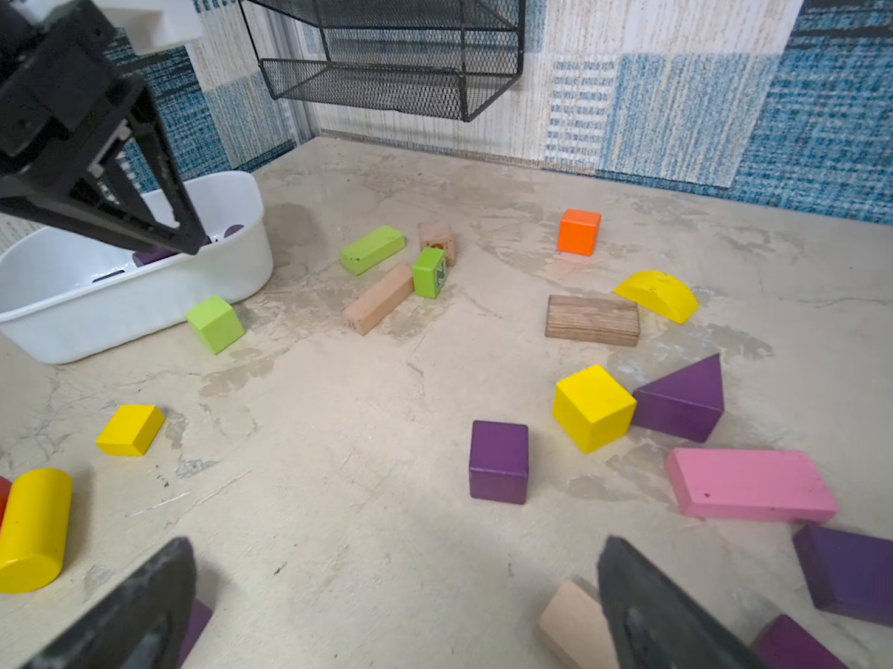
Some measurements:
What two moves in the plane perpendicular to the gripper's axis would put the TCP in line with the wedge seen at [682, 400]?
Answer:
right: 5.9 inches, then down: 1.5 inches
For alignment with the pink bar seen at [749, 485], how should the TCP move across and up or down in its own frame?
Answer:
right: 6.7 inches, then down: 2.4 inches
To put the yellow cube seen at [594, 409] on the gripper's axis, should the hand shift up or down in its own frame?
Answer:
down
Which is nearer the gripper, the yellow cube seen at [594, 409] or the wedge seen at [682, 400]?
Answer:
the yellow cube
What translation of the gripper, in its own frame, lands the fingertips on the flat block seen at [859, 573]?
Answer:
right: 7.5 inches, then down: 2.7 inches, then forward: 1.9 inches
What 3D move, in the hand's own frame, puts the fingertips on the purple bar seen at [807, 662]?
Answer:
right: 6.0 inches, then down: 3.3 inches, then forward: 1.0 inches
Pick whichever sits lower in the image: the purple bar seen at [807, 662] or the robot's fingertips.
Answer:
the purple bar seen at [807, 662]
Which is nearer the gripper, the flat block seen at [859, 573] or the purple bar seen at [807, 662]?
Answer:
the purple bar
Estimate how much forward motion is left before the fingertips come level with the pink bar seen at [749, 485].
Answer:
3.4 inches
